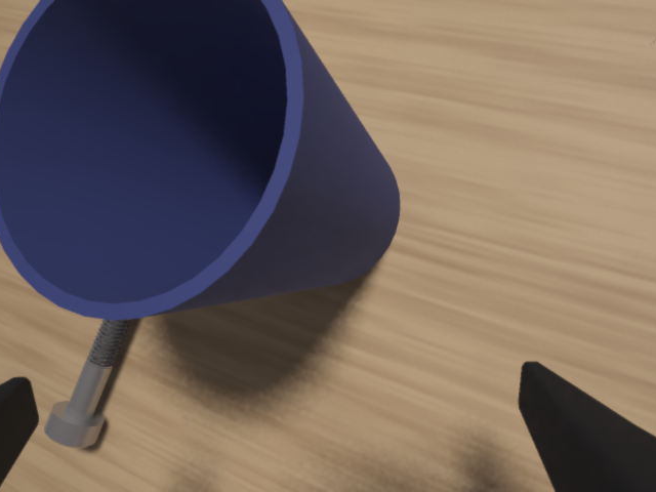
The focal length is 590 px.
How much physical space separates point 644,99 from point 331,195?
107 millimetres

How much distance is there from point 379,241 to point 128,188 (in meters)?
0.07

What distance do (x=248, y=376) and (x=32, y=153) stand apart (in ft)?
0.35

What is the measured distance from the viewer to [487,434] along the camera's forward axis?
0.17 m

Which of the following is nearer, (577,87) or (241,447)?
(577,87)

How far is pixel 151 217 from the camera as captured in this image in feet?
0.53

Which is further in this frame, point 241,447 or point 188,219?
point 241,447

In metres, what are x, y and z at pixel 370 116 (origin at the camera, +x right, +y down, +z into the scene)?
(0.014, -0.044, 0.201)

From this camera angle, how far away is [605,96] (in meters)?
0.17

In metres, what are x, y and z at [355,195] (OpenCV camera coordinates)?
(0.006, -0.012, 0.137)

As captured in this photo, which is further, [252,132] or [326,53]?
[326,53]

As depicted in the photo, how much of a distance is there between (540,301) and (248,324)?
98mm

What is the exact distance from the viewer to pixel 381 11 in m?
0.20

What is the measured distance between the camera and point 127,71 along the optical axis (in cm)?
14.6

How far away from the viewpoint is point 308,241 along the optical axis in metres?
0.12

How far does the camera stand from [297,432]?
19.8 cm

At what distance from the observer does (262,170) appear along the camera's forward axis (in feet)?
0.67
